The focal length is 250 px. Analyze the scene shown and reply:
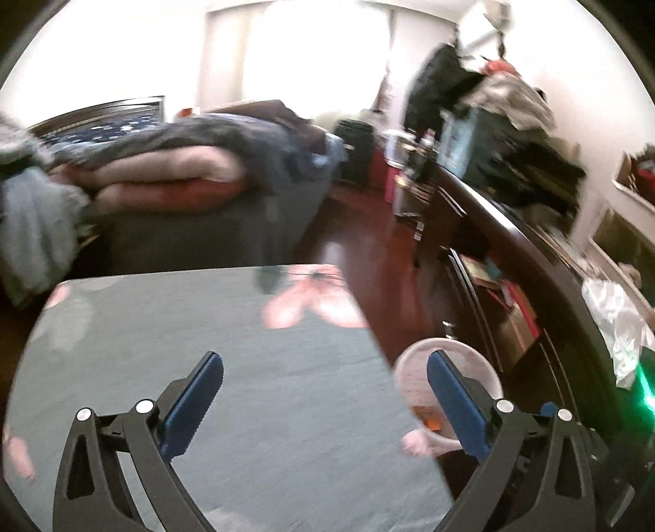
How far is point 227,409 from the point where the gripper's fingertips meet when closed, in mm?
162

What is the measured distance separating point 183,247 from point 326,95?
8.983 feet

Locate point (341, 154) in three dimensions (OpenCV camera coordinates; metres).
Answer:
(0.148, -1.048, 1.885)

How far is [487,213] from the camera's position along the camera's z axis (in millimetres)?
650

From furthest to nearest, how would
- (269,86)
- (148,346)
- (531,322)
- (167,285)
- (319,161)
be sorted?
1. (269,86)
2. (319,161)
3. (531,322)
4. (167,285)
5. (148,346)

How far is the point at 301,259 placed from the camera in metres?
1.425

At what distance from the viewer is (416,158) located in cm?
154.0

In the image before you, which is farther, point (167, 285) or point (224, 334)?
point (167, 285)

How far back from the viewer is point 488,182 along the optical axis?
65.1cm

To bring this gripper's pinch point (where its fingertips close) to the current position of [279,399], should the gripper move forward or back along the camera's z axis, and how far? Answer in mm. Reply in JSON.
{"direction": "forward", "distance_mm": 107}

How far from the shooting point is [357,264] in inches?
57.90

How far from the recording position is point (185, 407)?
0.072m

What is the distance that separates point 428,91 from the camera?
0.908 m

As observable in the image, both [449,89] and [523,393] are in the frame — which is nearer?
[523,393]

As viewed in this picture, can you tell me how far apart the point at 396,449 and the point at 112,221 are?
0.928m

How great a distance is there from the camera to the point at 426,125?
1279 mm

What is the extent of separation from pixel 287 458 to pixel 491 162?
0.929m

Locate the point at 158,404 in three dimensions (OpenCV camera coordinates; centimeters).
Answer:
(-5.8, 4.3, 6.6)

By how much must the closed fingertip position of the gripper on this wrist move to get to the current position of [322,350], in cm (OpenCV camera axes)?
(-0.1, 4.9, 16.7)

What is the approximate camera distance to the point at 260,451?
0.188 metres

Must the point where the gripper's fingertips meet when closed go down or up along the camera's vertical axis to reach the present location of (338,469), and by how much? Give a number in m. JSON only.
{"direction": "down", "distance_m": 0.139}

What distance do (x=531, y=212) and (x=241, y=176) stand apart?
789 mm

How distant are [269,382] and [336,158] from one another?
5.884 ft

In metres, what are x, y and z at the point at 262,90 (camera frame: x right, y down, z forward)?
(-0.752, -2.338, 2.346)

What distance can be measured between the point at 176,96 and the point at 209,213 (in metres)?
3.019

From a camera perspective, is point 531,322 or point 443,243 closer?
point 531,322

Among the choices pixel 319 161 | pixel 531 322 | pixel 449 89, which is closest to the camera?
pixel 531 322
